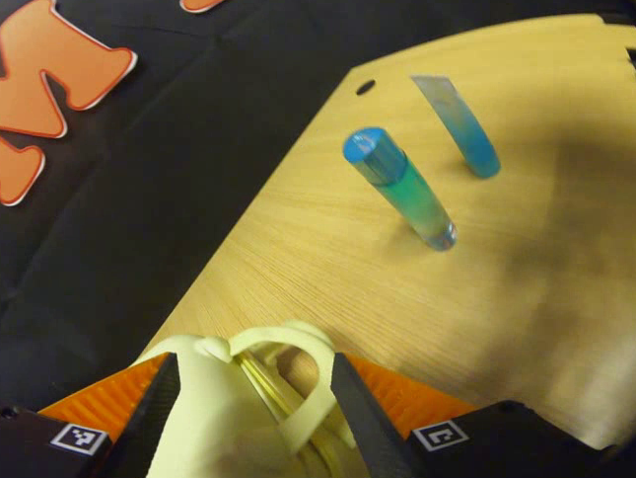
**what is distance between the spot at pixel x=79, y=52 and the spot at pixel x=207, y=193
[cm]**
~42.6 cm.

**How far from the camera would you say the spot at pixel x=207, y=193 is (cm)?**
~61.2 cm.

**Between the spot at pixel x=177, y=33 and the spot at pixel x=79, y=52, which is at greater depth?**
The spot at pixel x=177, y=33.

